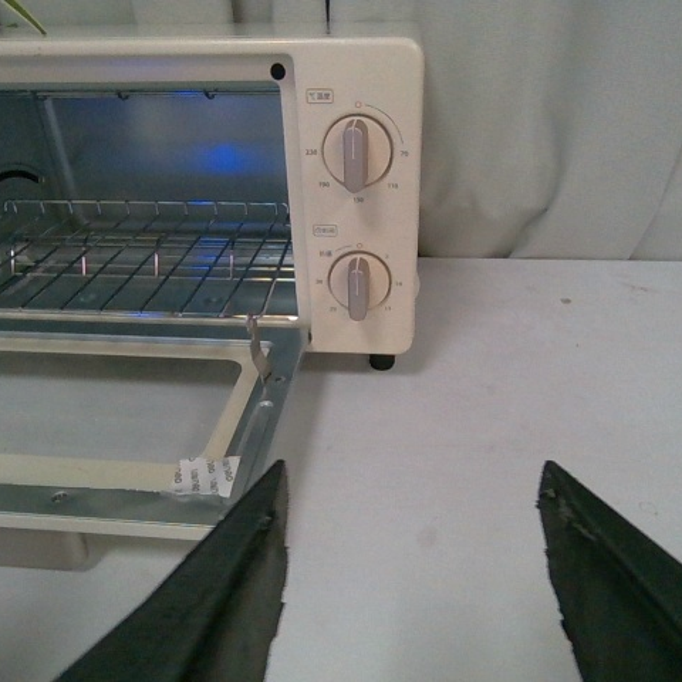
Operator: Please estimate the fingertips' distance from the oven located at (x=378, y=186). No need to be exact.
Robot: I'd put it at 23 cm.
